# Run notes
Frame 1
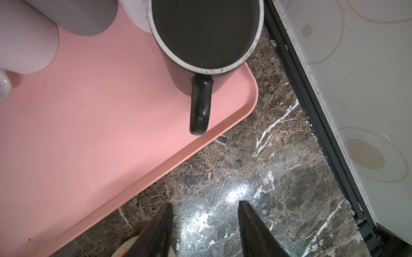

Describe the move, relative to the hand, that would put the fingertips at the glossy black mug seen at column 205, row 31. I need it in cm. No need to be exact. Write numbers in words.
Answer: Right zero centimetres / up ten centimetres / forward five centimetres
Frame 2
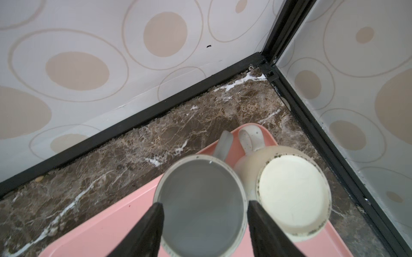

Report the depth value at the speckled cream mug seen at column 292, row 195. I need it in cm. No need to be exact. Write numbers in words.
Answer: Thirteen centimetres
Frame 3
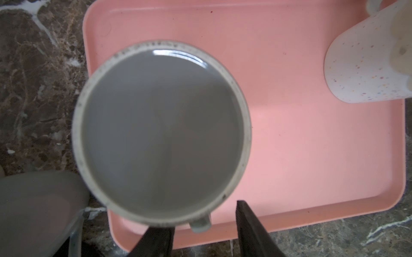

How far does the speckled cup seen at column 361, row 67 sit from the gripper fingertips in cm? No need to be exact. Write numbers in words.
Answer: Twenty centimetres
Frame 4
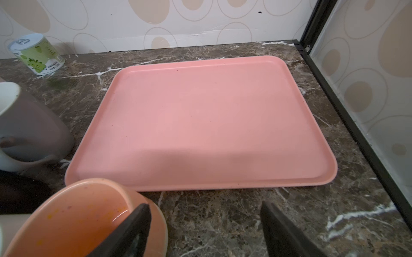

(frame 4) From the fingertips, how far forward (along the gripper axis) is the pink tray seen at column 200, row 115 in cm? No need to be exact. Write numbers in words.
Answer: Eighteen centimetres
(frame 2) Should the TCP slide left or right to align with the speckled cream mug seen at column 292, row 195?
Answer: Right
